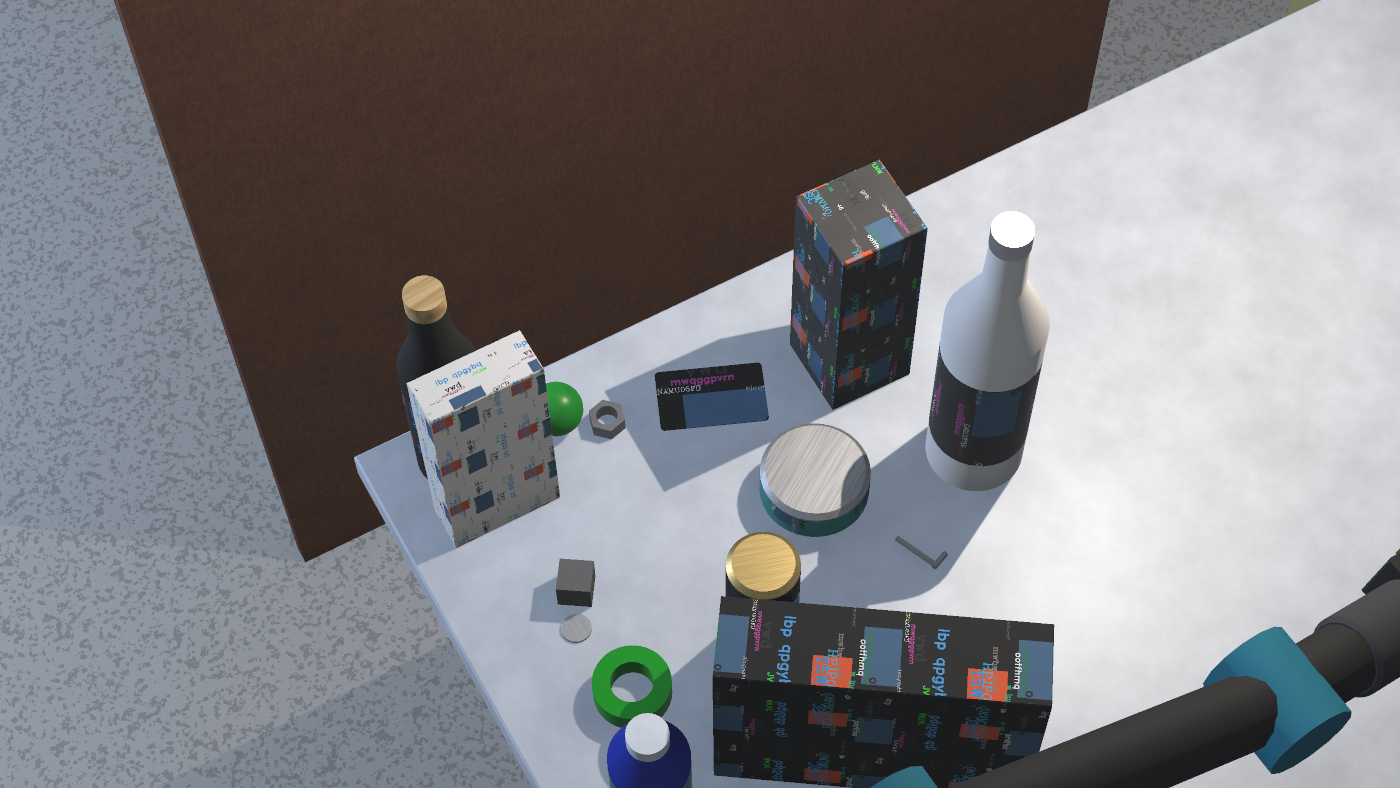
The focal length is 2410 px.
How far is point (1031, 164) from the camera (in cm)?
202.6
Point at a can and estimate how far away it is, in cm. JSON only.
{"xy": [814, 480], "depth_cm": 183.3}
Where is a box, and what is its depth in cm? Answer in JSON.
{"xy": [874, 693], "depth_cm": 159.6}
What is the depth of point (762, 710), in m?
1.638
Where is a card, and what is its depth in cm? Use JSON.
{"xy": [711, 396], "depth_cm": 191.2}
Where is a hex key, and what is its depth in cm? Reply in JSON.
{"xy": [921, 554], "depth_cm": 183.5}
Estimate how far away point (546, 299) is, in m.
2.555
